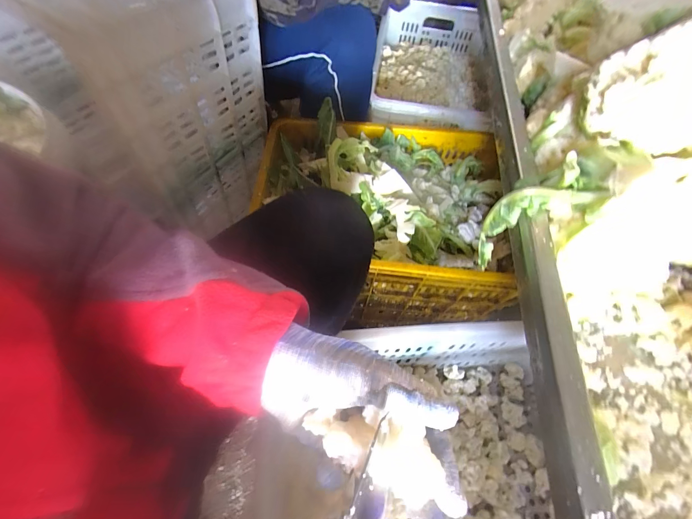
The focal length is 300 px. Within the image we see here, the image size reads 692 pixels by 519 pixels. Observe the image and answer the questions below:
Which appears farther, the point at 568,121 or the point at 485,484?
the point at 485,484

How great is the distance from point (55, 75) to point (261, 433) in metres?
0.780

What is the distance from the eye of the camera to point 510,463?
54.8cm

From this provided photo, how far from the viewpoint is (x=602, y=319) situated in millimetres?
300

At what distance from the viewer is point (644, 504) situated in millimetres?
225

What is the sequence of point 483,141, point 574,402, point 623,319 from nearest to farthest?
point 574,402 < point 623,319 < point 483,141

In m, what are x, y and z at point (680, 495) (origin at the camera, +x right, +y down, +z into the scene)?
(0.257, 0.181, 0.231)

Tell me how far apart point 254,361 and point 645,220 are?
0.395m

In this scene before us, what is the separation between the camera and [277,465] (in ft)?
1.809

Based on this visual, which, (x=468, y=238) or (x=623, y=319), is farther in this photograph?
(x=468, y=238)

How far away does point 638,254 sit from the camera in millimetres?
309

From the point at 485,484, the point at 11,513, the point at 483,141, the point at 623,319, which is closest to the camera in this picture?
the point at 11,513

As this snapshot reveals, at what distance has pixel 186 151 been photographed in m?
0.476

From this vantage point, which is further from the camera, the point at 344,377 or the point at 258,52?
the point at 258,52

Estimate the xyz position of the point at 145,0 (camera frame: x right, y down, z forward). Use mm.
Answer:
(-221, -286, 331)

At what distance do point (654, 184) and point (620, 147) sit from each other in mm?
53

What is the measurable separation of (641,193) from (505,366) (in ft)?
1.456

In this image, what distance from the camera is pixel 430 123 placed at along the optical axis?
0.697 m

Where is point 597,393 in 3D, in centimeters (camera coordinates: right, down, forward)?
(22.0, 11.8, 26.3)

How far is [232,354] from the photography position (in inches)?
7.17

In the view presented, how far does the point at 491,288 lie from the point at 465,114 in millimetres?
396

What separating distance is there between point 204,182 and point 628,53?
1.888ft

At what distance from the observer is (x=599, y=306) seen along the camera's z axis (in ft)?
0.996
